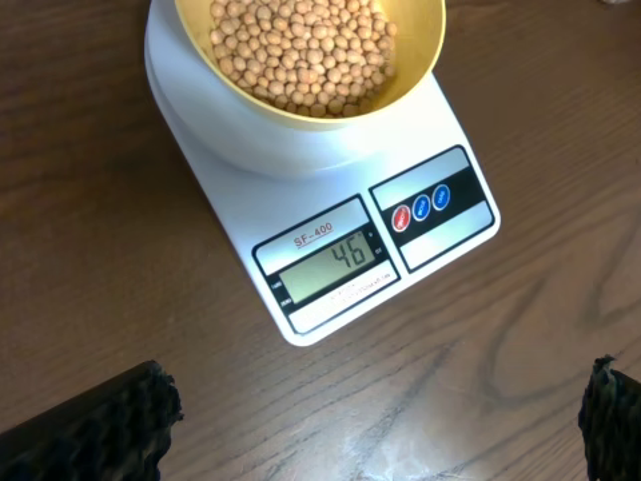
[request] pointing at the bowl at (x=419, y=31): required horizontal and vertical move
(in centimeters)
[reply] The offset is 1.9 centimetres to the right and 7.1 centimetres up.
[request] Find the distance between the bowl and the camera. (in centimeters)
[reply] That's 21.8 centimetres.
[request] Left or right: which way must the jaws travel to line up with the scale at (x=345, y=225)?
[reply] Left, as far as I can tell.
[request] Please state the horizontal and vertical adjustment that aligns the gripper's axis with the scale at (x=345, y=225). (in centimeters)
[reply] To center the scale at (x=345, y=225) on the tool axis, the gripper moves 2.1 centimetres to the left and 2.7 centimetres down.
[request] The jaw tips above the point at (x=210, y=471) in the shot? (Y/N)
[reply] Y.
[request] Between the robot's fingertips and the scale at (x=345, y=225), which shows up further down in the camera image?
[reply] The robot's fingertips are further down in the camera image.
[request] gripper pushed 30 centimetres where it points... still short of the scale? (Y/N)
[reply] N
